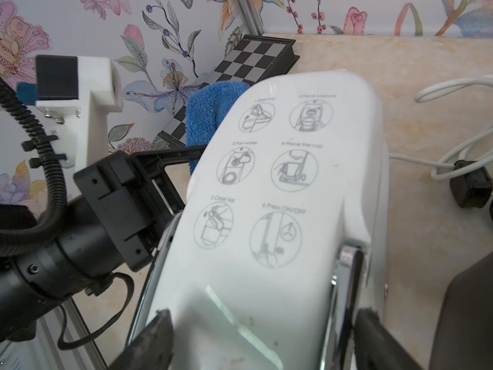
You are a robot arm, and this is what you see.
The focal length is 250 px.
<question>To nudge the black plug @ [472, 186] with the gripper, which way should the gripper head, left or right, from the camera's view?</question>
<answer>right</answer>
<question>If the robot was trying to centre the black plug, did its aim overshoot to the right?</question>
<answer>no</answer>
